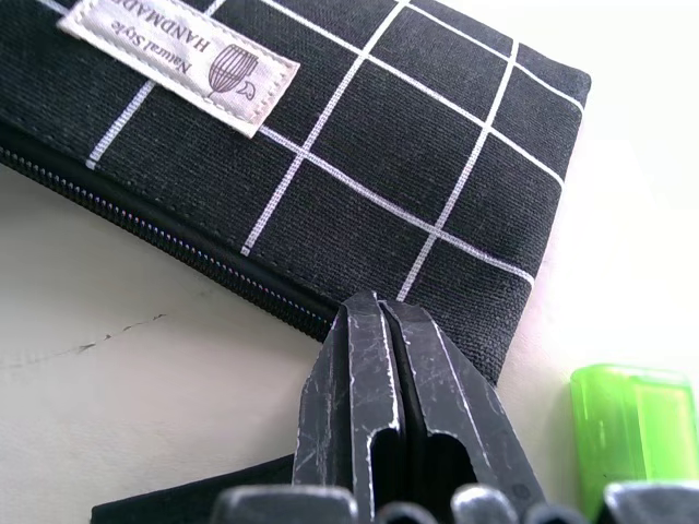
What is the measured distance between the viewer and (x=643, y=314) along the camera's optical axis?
0.418 ft

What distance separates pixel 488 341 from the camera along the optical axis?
10.1 centimetres

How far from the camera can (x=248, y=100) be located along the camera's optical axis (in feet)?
0.35

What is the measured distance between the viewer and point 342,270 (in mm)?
99

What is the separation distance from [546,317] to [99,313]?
116mm

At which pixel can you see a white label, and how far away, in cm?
(179, 62), 10.4 cm

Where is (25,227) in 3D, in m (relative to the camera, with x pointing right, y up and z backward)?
(-0.073, 0.008, -0.097)

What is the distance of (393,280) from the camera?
101 millimetres

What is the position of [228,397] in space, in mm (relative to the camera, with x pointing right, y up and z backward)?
(-26, -30, -96)

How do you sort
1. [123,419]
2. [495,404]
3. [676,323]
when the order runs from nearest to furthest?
1. [495,404]
2. [123,419]
3. [676,323]

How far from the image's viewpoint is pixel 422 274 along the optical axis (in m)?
0.10

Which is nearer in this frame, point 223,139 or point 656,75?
point 223,139

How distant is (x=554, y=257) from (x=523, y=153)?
0.03 meters

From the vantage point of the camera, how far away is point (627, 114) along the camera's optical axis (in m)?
0.15

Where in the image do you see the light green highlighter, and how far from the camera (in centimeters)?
(634, 419), 9.7 centimeters

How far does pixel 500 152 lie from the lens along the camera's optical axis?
118 millimetres

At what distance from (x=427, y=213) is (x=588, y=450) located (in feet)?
0.23

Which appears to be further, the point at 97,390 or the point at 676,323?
the point at 676,323

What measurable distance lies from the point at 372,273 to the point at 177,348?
48 mm
